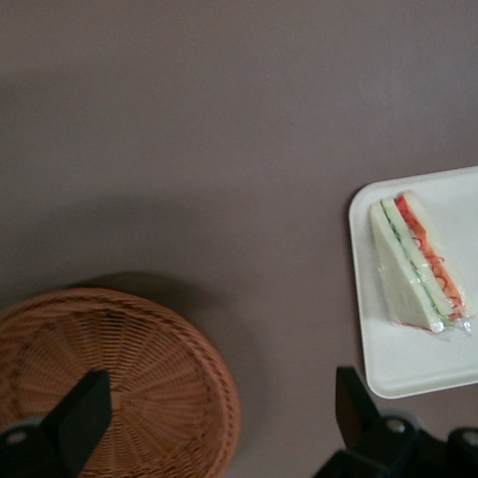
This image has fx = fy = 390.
Against the sandwich, is the round reddish-brown wicker basket at [175, 402] positioned right or left in this shot? left
Hey, in this wrist-cam shot, is the sandwich down or up from the round reddish-brown wicker basket at [175, 402]? up
